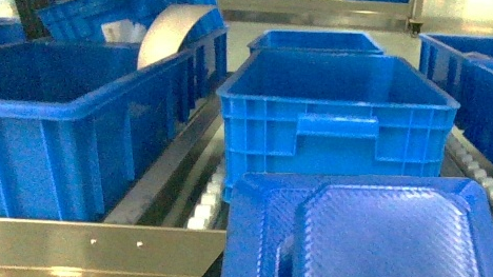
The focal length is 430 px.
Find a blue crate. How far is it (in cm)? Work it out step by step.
Position in the image: (318, 113)
Edges: (226, 128), (454, 100)
Size in pixels = sqrt((454 - 226)^2 + (128 - 100)^2) = 230 px
Actual size: about 30.6 cm
Depth = focal length * actual size / size in pixels = 430 * 30.6 / 230 = 57.2 cm
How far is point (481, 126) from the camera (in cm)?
85.6
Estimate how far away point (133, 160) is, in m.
0.628
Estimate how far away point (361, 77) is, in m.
0.941
